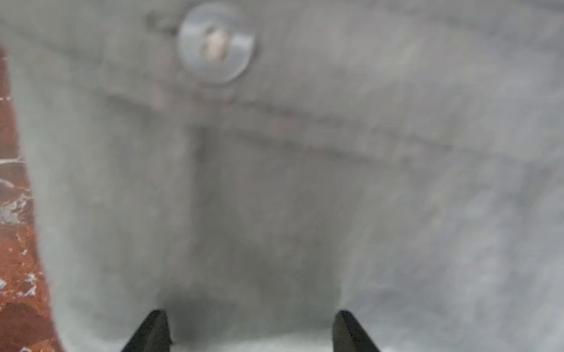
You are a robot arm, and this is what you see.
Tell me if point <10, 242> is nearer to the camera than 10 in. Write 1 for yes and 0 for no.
1
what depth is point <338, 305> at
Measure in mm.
Somewhere near 132 mm.
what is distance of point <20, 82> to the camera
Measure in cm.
Maybe 10.2 cm.
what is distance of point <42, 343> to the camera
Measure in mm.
Roughly 140 mm.
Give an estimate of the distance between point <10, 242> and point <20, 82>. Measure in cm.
Roughly 5.9 cm in a straight line.
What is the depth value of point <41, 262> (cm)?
12.6 cm from the camera.
